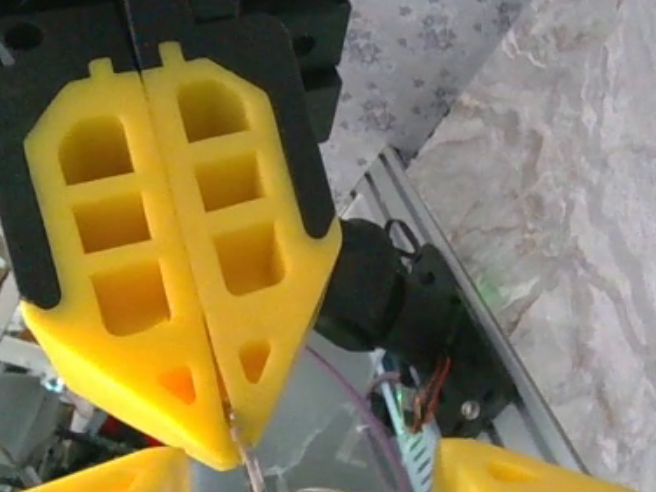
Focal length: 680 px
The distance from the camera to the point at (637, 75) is 20 in.
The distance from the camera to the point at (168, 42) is 4 in.
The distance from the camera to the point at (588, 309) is 18 in.
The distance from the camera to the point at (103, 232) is 4 in.
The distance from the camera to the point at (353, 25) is 29 in.
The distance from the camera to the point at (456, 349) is 21 in.
